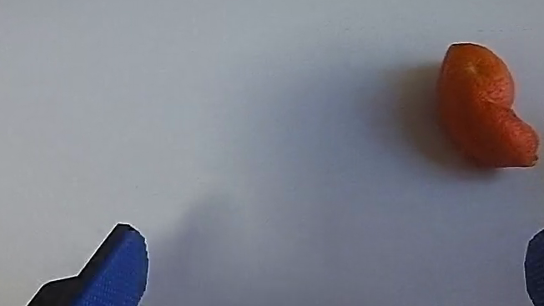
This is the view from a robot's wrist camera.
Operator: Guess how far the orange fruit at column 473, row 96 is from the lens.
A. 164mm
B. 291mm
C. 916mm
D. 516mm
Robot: A
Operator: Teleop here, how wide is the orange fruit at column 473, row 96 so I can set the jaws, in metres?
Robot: 0.027m
